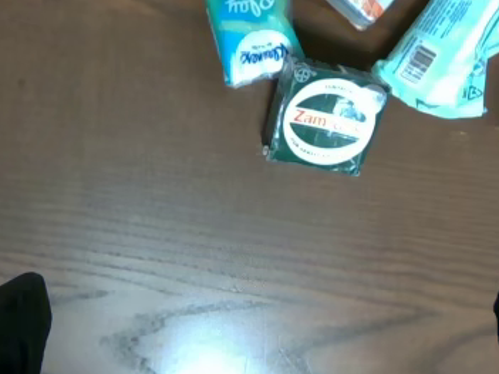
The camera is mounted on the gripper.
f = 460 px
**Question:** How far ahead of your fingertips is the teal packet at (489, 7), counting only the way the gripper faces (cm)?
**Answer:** About 22.6 centimetres along the axis.

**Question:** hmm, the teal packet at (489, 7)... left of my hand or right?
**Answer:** I'd say right.

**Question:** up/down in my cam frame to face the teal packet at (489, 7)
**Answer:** Up, in the image.

